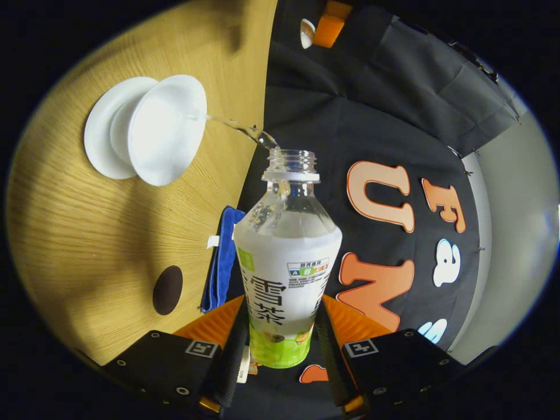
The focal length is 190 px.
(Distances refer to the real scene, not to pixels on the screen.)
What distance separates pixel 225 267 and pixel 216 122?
1.335 feet

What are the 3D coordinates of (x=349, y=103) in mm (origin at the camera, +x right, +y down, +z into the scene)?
(375, -662, 819)

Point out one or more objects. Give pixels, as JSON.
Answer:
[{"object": "water bottle", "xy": [285, 274]}, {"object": "white teacup", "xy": [167, 138]}]

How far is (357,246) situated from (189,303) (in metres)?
0.548

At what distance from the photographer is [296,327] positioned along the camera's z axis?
9.7 cm

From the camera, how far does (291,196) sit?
0.092m

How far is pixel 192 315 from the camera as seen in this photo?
0.347 meters

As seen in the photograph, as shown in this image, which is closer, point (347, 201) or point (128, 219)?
point (128, 219)

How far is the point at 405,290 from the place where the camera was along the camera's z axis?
54.4 cm

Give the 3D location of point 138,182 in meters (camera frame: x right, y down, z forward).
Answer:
(-0.153, -0.035, 0.159)

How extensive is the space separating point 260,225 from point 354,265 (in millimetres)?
588

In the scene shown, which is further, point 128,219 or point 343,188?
point 343,188

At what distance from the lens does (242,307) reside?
115 mm

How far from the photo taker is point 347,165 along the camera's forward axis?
2.310ft

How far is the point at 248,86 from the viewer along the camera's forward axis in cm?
43.2

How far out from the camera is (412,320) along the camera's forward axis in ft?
1.635

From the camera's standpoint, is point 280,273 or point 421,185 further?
point 421,185

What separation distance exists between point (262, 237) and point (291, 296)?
3.9 cm
